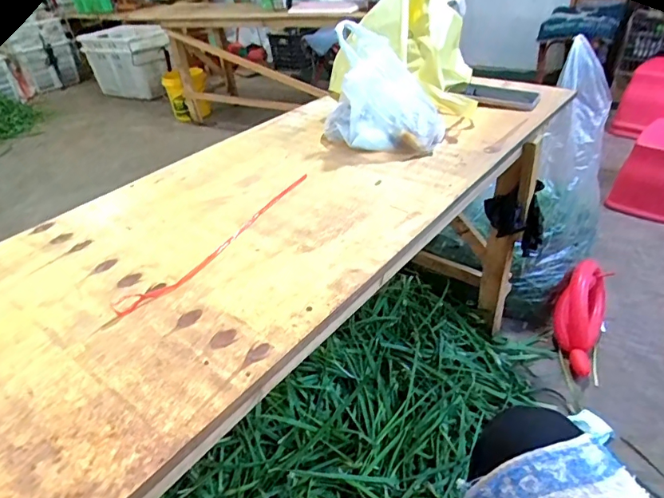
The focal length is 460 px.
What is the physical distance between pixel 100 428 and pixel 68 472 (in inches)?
1.42

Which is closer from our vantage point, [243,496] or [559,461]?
[559,461]

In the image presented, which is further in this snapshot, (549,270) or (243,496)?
(549,270)

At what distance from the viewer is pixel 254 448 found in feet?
2.754

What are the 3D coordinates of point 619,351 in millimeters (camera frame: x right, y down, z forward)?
(694, 247, 1114)

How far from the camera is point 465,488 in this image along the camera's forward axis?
45.9 centimetres

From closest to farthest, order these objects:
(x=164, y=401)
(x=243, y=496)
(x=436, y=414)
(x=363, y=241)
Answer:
(x=164, y=401)
(x=363, y=241)
(x=243, y=496)
(x=436, y=414)

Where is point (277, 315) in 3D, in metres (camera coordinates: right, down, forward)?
(-0.053, 0.065, 0.449)

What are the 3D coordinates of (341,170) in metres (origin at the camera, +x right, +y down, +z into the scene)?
(0.014, -0.119, 0.699)

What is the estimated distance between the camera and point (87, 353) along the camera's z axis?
1.411 feet

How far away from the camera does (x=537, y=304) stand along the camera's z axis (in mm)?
1195

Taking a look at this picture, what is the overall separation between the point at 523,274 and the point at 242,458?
789mm

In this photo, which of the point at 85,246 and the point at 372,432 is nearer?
the point at 85,246

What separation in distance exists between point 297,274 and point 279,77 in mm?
2077

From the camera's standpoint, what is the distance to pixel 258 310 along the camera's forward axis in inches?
18.00

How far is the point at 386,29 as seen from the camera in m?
0.912

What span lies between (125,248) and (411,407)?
2.124ft

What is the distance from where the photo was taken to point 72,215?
660mm

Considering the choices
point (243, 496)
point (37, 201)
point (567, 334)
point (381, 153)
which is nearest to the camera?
point (381, 153)

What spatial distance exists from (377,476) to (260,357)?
0.576 m

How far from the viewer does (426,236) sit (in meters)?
0.559

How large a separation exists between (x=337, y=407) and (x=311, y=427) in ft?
0.266

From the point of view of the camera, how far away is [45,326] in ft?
1.516
